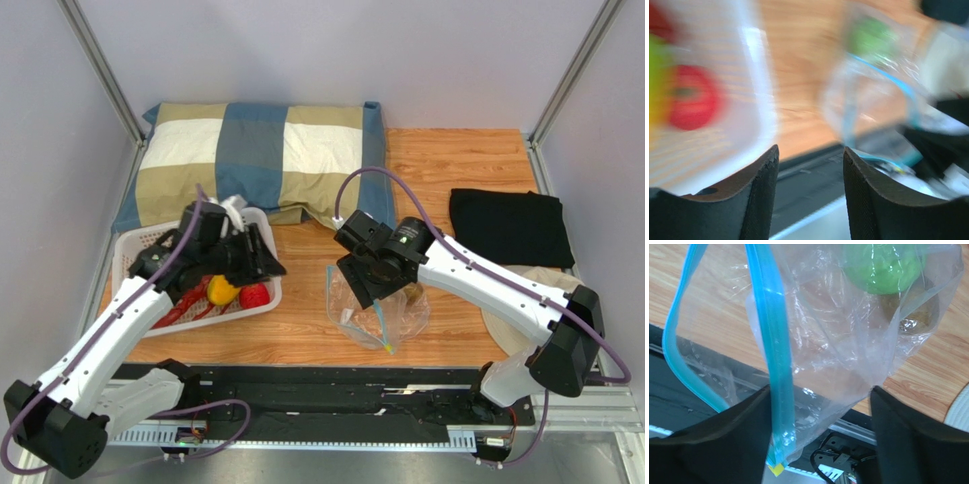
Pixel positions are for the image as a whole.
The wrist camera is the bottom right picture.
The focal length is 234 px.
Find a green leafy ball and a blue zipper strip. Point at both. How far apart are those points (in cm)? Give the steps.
Green leafy ball: pixel (881, 260), depth ≈ 23.9 cm
Blue zipper strip: pixel (768, 314), depth ≈ 11.0 cm
Difference across the image ≈ 11.9 cm
Depth difference = 23.9 - 11.0 = 12.9 cm
Distance = √(difference across the image² + depth difference²) = √(11.9² + 12.9²) = 17.6 cm
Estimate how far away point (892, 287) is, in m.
0.250
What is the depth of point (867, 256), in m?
0.239
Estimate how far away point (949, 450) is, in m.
0.054
